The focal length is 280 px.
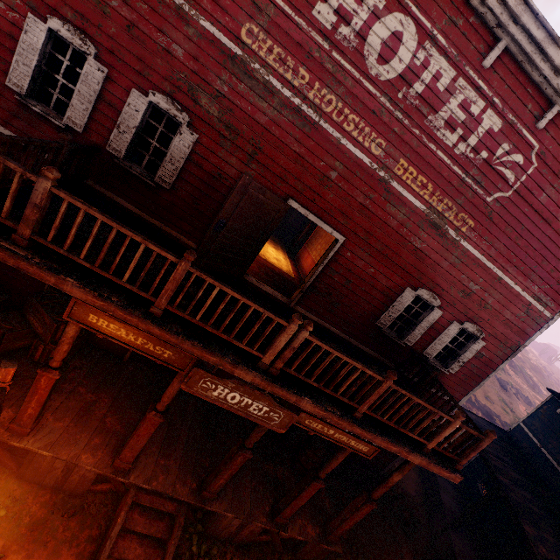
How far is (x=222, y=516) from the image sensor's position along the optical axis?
639 cm

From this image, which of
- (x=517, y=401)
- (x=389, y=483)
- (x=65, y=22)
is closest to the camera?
(x=65, y=22)

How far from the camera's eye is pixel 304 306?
25.8 ft

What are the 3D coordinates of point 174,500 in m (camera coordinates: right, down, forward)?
(-2.28, 4.76, 6.05)

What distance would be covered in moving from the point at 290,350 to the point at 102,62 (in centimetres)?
664

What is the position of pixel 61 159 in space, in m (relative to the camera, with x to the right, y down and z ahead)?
(-3.93, -2.16, 5.04)

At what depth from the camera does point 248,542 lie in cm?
684

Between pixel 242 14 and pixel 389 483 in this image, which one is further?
pixel 389 483

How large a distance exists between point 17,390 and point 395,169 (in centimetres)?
962

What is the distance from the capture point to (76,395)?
644 centimetres

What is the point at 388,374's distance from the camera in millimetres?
5012

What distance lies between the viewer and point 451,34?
5770mm

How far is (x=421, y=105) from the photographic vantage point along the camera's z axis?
6.21 m

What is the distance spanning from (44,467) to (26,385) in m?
1.71

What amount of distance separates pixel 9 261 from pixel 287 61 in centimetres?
598

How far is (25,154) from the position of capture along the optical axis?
14.1 ft

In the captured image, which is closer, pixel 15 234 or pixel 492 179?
pixel 15 234

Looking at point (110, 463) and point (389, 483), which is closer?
point (110, 463)

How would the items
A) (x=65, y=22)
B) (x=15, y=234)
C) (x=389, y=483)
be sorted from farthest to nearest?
1. (x=389, y=483)
2. (x=65, y=22)
3. (x=15, y=234)

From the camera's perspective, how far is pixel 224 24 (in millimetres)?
5449

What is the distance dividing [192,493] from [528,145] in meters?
11.2

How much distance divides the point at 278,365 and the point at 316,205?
4.03m

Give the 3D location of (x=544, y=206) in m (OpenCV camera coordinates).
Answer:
(6.88, -1.92, 7.28)
